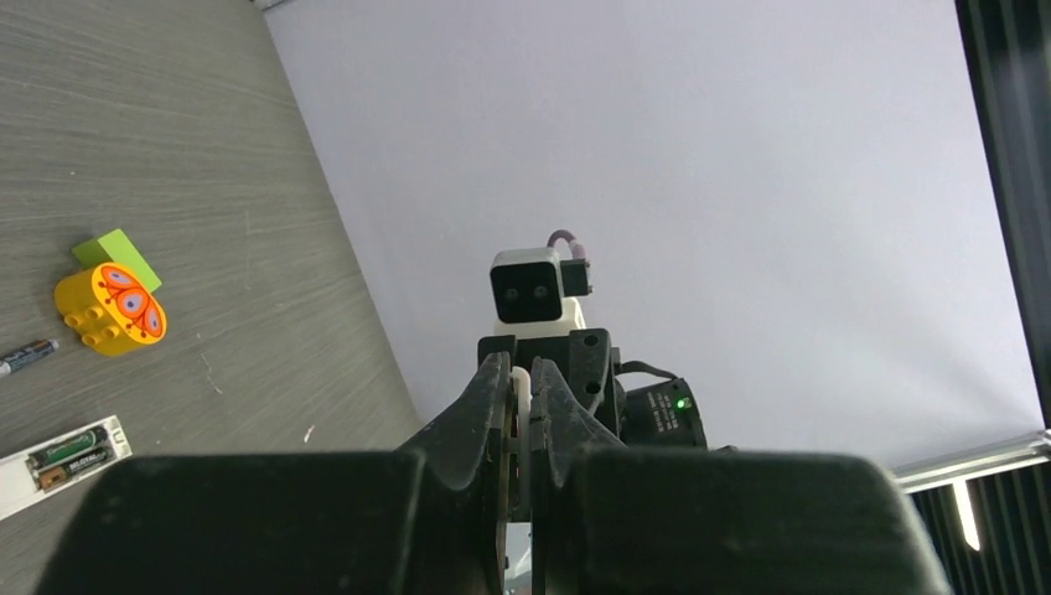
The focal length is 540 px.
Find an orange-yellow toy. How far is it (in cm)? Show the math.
Position in the image: (107, 306)
Edges: (77, 273), (140, 346)
Apparent span = sqrt((140 - 77)^2 + (346 - 273)^2) = 96 px
Real span ≈ 6.1 cm
Distance = focal length * real span / apparent span = 540 * 6.1 / 96 = 34.3 cm
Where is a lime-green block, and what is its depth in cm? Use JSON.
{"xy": [110, 248], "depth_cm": 38.0}
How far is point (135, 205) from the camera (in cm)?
44.4
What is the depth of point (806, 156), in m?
0.78
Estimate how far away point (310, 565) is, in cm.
3.0
